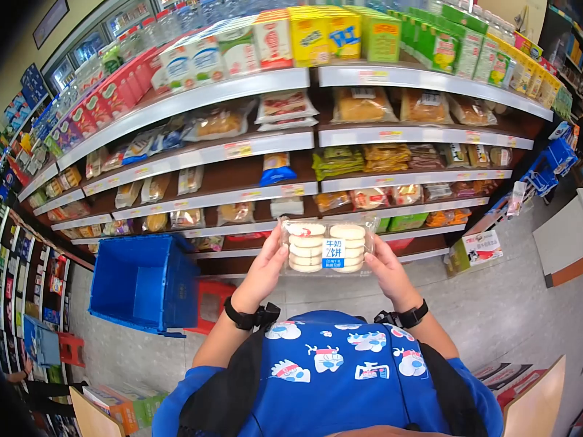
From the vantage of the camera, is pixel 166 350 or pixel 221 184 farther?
pixel 166 350

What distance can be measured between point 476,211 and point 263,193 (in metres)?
1.145

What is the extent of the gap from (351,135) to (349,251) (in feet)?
0.971

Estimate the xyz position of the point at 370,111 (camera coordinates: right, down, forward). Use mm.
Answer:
(187, -259, 474)

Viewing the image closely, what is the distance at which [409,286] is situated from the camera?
36.4cm

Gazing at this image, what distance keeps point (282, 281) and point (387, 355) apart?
127.0 cm

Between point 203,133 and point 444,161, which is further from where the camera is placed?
point 444,161

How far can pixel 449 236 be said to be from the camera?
115.7 centimetres

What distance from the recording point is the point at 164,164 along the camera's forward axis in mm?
557

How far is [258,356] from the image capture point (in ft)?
0.825

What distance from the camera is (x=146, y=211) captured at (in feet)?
2.375

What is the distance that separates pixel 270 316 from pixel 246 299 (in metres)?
0.063

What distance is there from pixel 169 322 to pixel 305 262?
2.236 feet

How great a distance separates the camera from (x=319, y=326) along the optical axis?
1.088 feet

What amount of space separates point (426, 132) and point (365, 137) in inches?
7.14

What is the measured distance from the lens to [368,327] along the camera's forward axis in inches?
12.52

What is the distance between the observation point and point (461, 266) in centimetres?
107.4

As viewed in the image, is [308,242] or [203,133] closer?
[308,242]

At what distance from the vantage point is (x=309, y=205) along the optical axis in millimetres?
884

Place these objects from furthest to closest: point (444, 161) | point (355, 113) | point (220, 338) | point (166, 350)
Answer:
point (166, 350), point (444, 161), point (355, 113), point (220, 338)

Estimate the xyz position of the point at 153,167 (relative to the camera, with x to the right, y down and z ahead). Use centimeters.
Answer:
(-41.4, -14.9, 56.3)

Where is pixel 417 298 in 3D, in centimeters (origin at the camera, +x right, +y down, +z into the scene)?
(23.9, 15.6, 36.2)

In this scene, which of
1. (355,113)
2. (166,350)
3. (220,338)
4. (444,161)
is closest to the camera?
(220,338)
